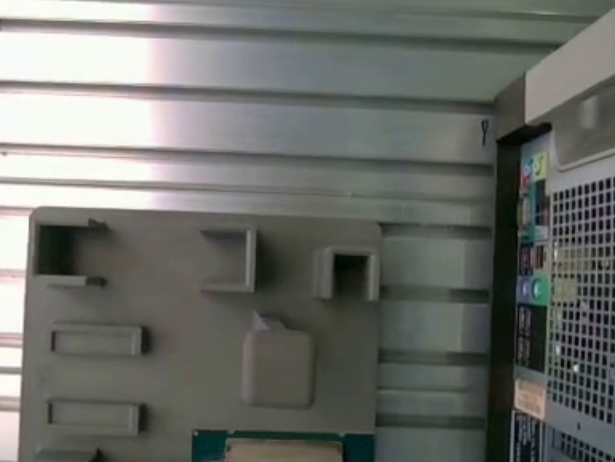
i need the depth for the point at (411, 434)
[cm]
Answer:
39.8 cm
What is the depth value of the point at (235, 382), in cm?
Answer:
38.2 cm
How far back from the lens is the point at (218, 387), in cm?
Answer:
38.1 cm
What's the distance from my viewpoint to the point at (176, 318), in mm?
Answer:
381 mm
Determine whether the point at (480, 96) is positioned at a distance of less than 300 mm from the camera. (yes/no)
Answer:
No
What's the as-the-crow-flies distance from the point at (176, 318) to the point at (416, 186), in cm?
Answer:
17.1 cm
